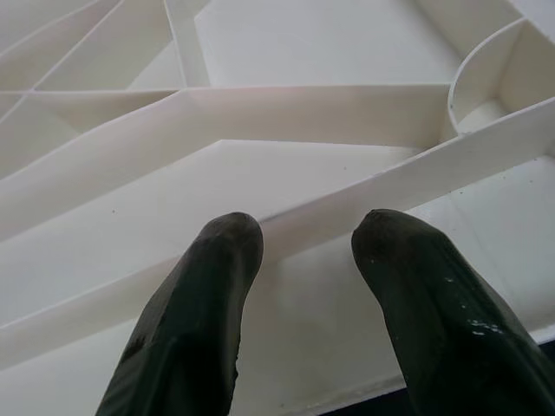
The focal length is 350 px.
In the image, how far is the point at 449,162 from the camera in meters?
0.117

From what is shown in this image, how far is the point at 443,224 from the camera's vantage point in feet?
0.403

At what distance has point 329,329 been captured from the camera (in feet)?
0.353

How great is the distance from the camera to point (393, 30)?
16.1cm

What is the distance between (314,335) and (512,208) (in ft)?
0.249

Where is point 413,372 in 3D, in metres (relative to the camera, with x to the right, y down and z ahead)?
(0.026, 0.032, 0.068)

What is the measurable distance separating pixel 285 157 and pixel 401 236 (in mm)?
82

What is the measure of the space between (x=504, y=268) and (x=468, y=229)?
0.051ft

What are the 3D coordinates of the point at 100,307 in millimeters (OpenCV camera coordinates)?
(-72, 40, 140)

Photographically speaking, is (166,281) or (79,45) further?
(79,45)

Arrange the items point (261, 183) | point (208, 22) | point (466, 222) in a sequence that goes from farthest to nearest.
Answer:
point (208, 22)
point (261, 183)
point (466, 222)

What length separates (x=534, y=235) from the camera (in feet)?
0.359

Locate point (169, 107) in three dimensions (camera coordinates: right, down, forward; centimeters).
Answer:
(-4.9, -4.3, 15.4)

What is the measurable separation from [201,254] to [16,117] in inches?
6.14

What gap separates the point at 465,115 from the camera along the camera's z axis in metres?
0.127

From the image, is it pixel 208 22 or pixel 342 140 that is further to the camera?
pixel 208 22

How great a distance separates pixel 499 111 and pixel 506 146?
0.067 ft

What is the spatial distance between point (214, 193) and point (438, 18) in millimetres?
123

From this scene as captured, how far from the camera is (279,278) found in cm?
12.2

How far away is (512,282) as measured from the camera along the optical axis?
0.106 meters

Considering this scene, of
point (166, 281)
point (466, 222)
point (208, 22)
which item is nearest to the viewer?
point (166, 281)

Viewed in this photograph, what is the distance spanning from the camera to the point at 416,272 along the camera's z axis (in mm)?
68
